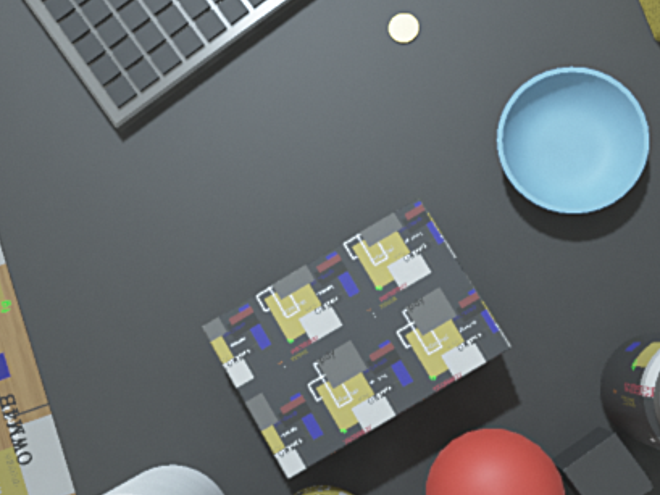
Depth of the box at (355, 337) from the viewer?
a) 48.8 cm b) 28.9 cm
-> a
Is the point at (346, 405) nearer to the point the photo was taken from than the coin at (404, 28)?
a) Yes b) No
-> a
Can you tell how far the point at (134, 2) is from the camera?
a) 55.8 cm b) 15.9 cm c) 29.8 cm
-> a
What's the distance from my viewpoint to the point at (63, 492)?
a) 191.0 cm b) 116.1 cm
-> b
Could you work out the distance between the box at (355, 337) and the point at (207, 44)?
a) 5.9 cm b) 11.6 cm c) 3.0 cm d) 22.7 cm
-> d
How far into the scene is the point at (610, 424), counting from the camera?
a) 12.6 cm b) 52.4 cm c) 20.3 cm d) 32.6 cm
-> b
